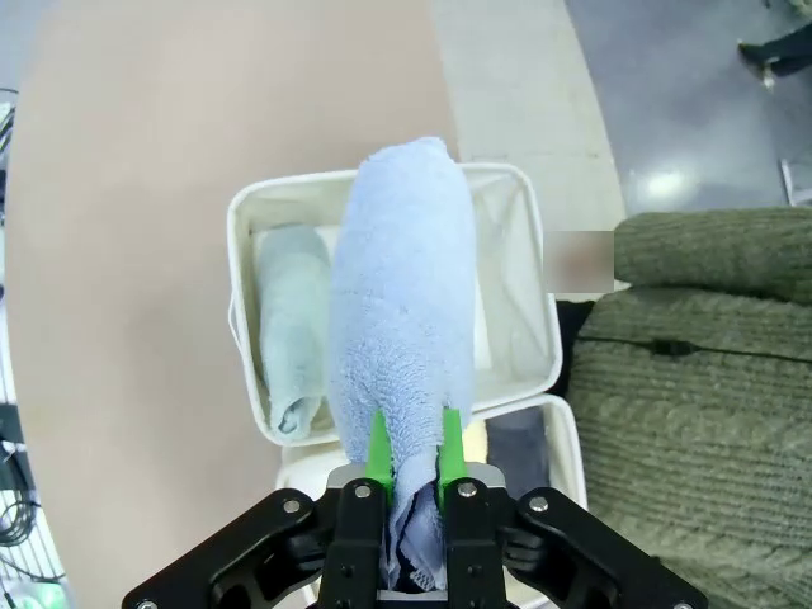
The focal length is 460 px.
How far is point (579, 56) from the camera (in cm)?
168.7
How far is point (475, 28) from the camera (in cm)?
156.2
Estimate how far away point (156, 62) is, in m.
0.467
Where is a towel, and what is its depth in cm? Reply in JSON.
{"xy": [404, 263], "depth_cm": 16.9}
